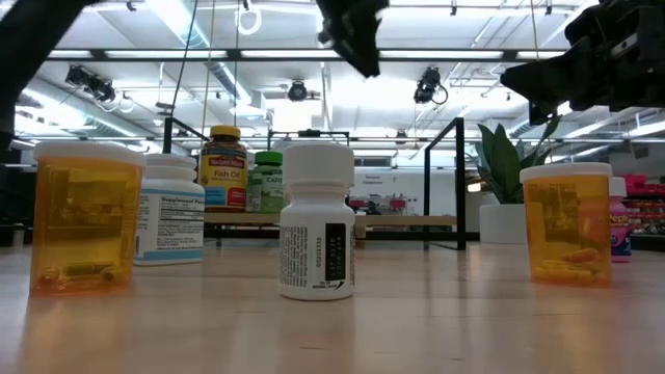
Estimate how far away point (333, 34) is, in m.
0.52
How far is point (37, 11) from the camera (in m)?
0.39
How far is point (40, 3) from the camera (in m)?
0.39
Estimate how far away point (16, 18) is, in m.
0.38
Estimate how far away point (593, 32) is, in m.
0.38
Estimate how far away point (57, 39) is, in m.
0.42
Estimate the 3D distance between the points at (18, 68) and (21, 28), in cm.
4.4
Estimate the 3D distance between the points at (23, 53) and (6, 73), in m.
0.03
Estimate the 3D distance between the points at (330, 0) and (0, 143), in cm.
44.7
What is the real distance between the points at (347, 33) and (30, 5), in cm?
39.5
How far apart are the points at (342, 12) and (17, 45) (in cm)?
37.4
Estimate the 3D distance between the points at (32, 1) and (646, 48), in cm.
62.8
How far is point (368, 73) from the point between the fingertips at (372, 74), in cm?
1.7
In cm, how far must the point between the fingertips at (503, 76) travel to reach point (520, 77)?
1.9
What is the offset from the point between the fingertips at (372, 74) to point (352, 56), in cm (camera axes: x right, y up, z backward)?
-3.0, 2.9, -0.5
